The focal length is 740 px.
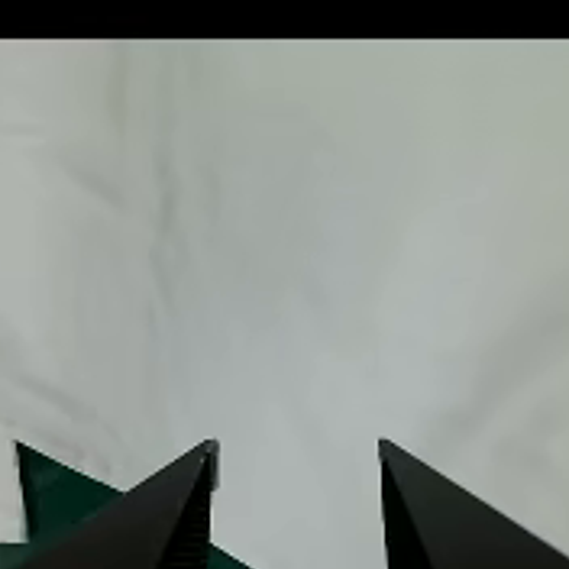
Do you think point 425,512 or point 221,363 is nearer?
point 425,512

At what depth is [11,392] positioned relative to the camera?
46.5cm

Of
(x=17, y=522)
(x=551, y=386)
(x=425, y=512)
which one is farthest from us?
(x=17, y=522)

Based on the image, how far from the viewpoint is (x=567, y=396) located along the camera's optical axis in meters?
0.31

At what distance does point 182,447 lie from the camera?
409mm

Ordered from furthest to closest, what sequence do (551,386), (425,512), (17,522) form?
(17,522) > (551,386) > (425,512)

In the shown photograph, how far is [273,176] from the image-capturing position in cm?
35.6

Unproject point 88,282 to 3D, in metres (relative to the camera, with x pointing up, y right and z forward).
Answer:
(0.001, -0.111, 0.419)

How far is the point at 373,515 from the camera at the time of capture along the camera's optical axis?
360 mm

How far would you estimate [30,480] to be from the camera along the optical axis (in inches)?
18.54

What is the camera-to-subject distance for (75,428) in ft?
1.46

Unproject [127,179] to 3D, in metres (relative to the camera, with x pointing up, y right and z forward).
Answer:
(0.055, -0.083, 0.394)

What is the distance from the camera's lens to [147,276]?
0.40 m

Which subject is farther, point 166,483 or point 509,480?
point 509,480

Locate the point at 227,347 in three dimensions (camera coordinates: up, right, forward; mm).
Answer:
(-33, -29, 384)

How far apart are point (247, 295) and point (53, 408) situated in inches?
6.38

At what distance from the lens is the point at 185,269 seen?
1.272 feet

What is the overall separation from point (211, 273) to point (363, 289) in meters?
0.08

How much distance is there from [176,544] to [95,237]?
31.0 centimetres

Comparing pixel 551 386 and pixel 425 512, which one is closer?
pixel 425 512

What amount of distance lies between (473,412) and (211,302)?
142 millimetres

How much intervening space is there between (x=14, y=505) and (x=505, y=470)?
327 mm

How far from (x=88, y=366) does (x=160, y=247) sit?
92mm
